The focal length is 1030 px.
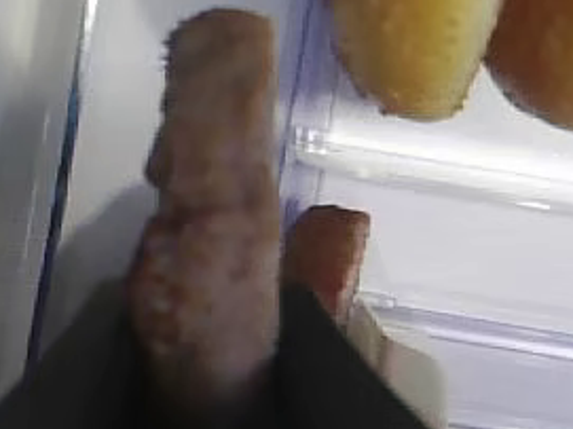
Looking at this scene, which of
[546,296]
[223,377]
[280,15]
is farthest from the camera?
[546,296]

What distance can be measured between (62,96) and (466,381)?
5.14 inches

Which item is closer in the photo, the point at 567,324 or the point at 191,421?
the point at 191,421

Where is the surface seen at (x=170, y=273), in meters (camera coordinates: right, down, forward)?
(-0.012, 0.006, 0.103)

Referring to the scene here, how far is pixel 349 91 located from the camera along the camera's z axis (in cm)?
26.8

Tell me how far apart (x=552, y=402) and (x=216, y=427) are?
8.00 inches

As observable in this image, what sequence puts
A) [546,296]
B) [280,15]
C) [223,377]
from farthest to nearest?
[546,296]
[280,15]
[223,377]

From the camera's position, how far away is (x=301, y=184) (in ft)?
0.887

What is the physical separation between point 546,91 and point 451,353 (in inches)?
4.00

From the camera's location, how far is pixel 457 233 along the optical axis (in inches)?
10.93

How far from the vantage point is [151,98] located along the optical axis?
0.263m

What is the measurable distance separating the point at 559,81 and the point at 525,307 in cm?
10.0

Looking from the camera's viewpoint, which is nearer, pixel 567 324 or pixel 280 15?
pixel 280 15

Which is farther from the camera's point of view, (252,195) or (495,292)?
(495,292)

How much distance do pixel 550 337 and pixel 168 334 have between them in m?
0.202

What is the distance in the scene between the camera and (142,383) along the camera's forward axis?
0.338 ft

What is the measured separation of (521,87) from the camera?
0.682 ft

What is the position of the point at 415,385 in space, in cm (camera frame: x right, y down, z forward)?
(2.7, 3.6, 22.8)

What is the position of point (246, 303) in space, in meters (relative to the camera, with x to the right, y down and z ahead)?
(-0.004, 0.009, 0.103)

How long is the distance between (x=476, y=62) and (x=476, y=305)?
0.363ft

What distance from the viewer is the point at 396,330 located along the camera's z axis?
0.919ft

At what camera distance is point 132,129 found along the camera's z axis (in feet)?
0.864

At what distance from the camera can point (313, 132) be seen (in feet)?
0.882
